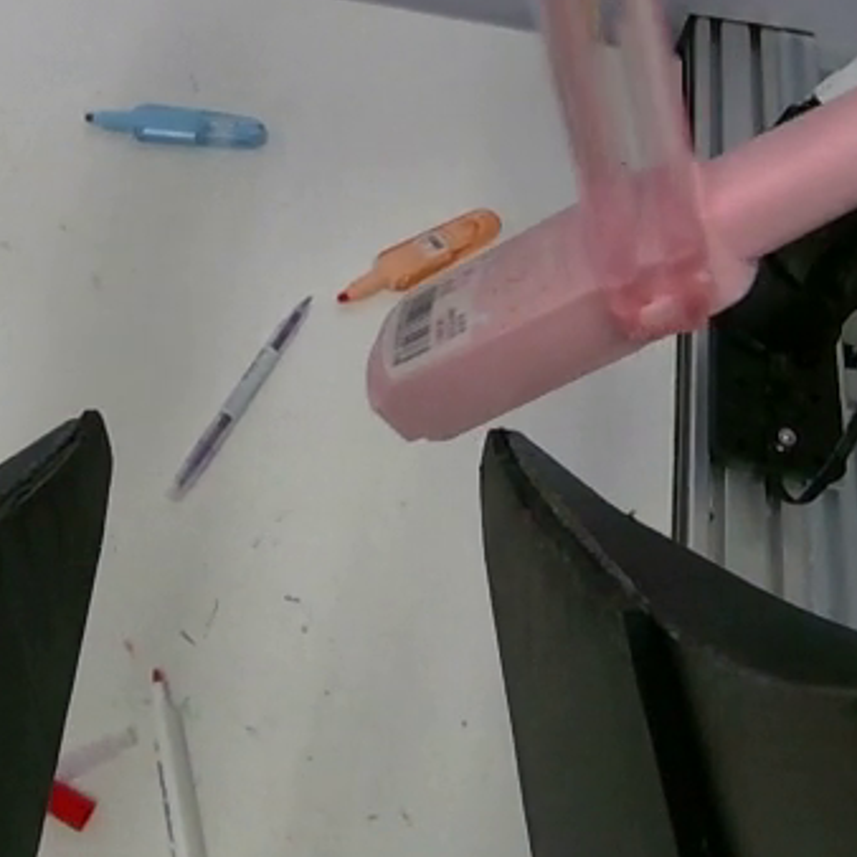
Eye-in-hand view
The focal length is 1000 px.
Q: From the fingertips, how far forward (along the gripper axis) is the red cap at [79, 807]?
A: That'd be 0.027 metres.
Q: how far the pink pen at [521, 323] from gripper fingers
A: Approximately 0.047 metres.
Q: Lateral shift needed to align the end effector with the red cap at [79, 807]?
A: It comes to 0.101 metres left.
